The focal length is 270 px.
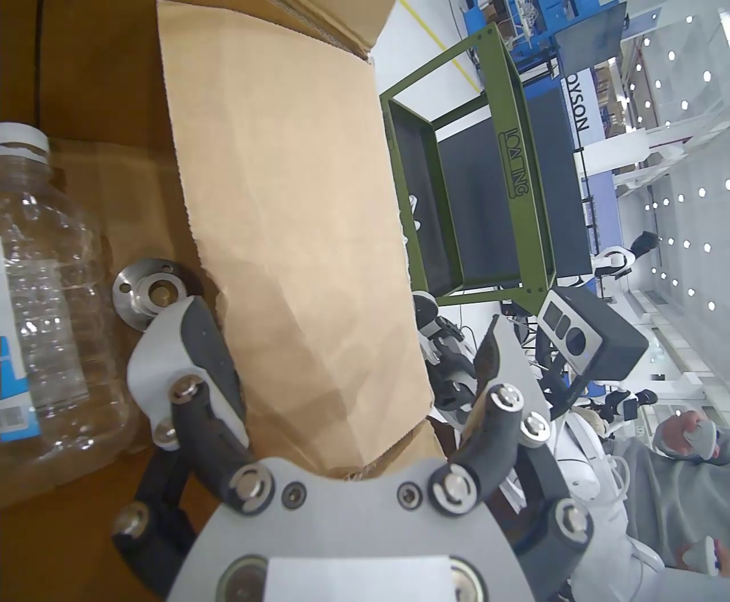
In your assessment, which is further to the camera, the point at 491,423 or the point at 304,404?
the point at 304,404

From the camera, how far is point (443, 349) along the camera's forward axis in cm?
19.8

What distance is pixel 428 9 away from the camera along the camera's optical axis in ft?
8.183

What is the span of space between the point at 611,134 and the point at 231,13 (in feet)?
19.115

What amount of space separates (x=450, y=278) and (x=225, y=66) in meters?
1.099

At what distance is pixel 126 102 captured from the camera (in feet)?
0.502

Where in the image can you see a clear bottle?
(51, 318)

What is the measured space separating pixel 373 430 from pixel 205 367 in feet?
0.308

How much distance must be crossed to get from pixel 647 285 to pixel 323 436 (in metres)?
6.737

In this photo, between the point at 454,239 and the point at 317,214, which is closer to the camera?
the point at 317,214

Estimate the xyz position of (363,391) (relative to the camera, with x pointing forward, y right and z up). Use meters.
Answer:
(0.142, 0.004, -0.046)

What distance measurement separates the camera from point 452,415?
20.8cm

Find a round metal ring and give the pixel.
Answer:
[149,292]

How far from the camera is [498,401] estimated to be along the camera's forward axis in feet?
0.250

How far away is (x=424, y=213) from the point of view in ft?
3.202

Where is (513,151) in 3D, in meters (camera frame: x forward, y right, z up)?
(0.623, 0.377, 0.359)

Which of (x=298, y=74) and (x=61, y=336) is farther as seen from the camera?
(x=61, y=336)

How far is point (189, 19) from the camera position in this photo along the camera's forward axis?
101 millimetres

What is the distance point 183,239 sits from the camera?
214 millimetres
